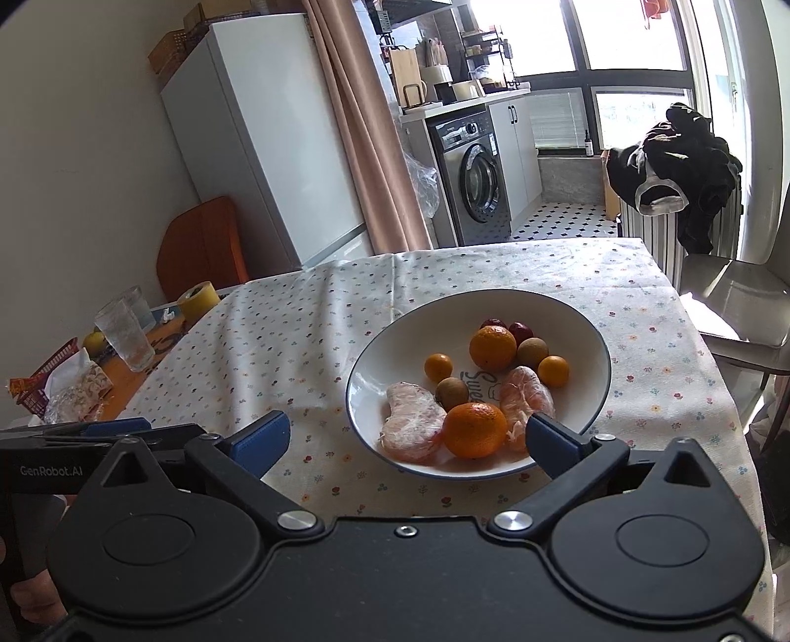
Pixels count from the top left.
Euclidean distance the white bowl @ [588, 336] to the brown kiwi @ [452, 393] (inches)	5
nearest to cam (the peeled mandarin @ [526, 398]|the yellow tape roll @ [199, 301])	peeled mandarin
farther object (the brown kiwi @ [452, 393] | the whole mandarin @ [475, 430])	brown kiwi
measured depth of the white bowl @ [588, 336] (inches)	11
